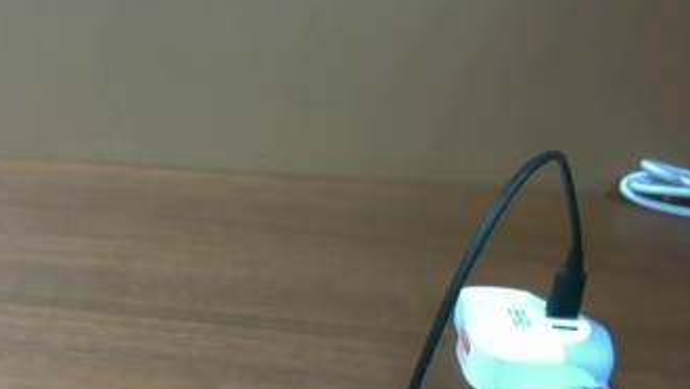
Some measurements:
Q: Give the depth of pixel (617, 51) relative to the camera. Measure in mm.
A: Maybe 616 mm.
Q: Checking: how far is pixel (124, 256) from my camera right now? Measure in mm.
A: 477 mm from the camera.
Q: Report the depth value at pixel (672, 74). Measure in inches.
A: It's about 24.8 in away.
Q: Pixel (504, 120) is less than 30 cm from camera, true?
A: no
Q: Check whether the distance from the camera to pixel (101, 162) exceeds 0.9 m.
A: no
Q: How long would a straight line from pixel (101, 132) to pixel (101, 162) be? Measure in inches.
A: Close to 1.2 in.
